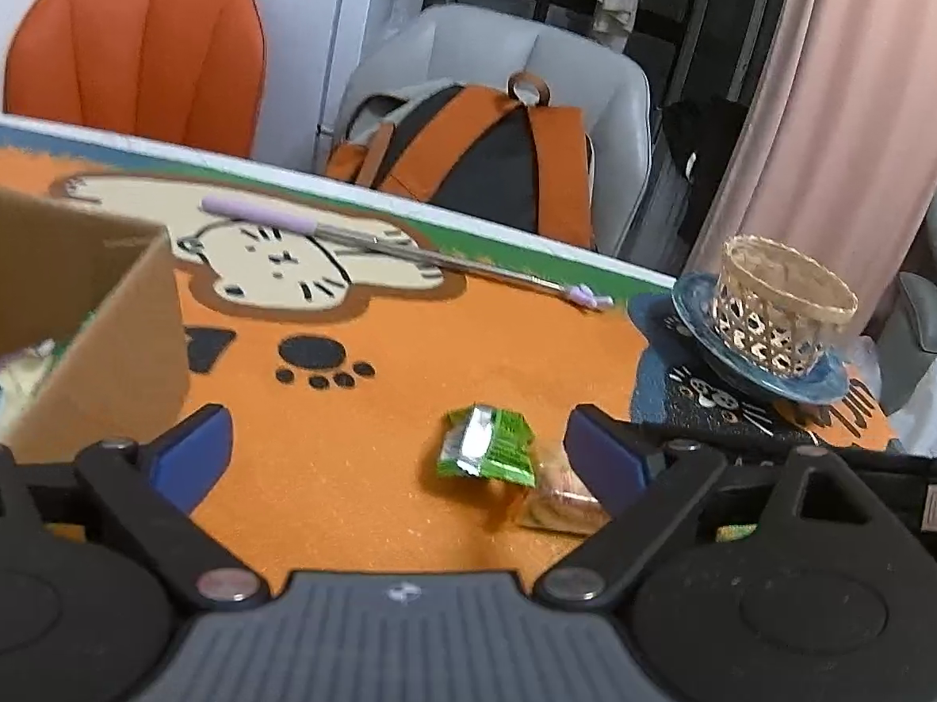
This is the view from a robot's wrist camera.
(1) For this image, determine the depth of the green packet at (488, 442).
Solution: 24.8 cm
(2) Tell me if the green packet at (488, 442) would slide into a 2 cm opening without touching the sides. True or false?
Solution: false
